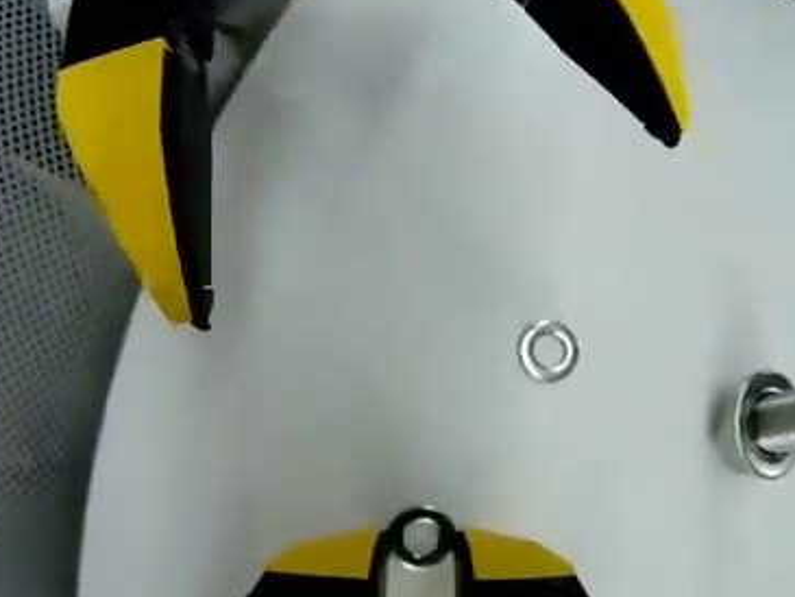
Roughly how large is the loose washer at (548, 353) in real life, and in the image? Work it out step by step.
Actual span ≈ 2.0 cm
Edges: (548, 321), (548, 382)
Apparent span = 382 − 321 = 61 px
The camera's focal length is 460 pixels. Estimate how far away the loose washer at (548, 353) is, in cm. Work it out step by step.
Depth = focal length × actual span ÷ apparent span = 460 × 2.0 ÷ 61 = 15.1 cm
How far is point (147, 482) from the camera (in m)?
0.131
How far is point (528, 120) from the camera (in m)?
0.167
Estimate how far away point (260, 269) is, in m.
0.151
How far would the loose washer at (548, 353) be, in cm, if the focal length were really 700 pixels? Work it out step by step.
Depth = focal length × actual span ÷ apparent span = 700 × 2.0 ÷ 61 = 23.0 cm
